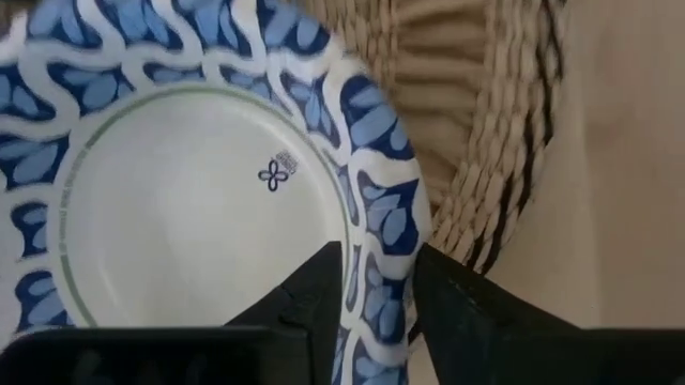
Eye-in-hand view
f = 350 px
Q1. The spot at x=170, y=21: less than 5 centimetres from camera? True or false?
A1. false

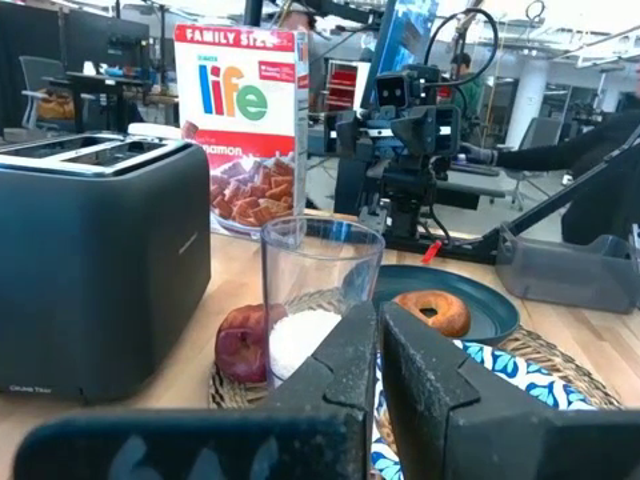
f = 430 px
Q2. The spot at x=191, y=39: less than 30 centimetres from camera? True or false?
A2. false

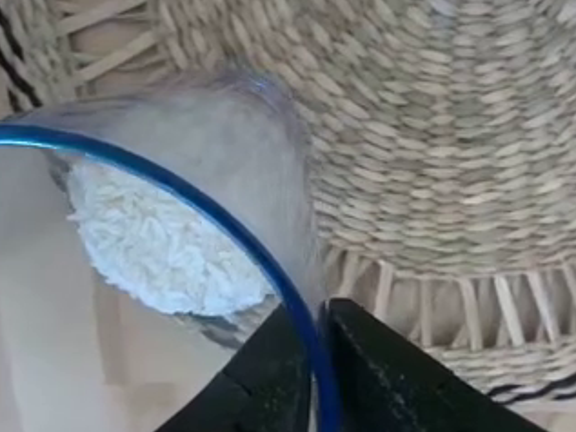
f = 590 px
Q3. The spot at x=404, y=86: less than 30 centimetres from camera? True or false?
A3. true

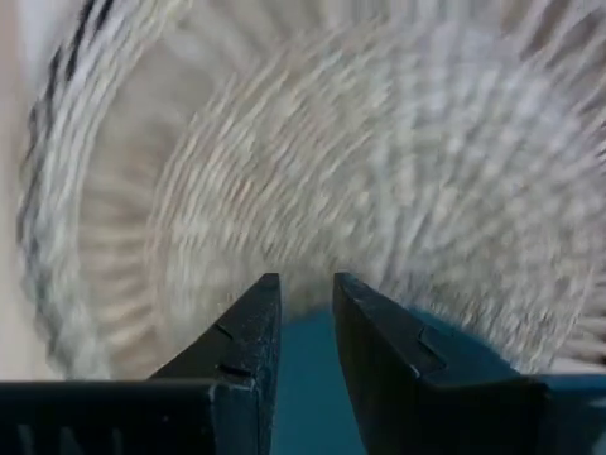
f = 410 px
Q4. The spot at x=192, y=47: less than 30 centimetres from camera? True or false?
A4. true

